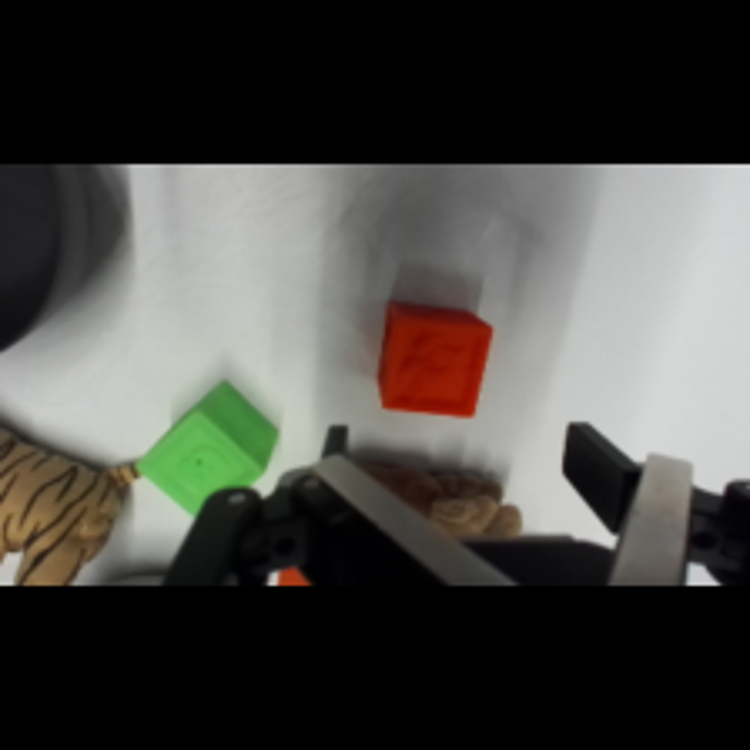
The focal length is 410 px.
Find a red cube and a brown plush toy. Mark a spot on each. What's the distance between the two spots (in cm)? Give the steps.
Red cube: at (433, 359), depth ≈ 22.1 cm
Brown plush toy: at (58, 510), depth ≈ 24.7 cm
Gap across the image ≈ 24.3 cm
Depth gap = 24.7 - 22.1 = 2.6 cm
Distance = √(gap across the image² + depth gap²) = √(24.3² + 2.6²) = 24.4 cm
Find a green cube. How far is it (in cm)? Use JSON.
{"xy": [222, 443], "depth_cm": 23.7}
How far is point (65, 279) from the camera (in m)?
0.20
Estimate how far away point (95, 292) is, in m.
0.25
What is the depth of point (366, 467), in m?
0.29
